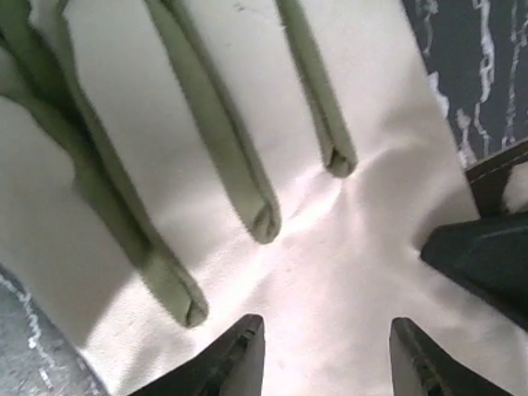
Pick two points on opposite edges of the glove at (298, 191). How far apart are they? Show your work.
Actual span ~ 13.1 cm
Edge pixels: (94, 370), (426, 81)
Span in the image = sqrt((426 - 94)**2 + (370 - 81)**2) = 440 px
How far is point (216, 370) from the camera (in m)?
0.100
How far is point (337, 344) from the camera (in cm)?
20.7
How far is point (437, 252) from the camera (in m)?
0.175
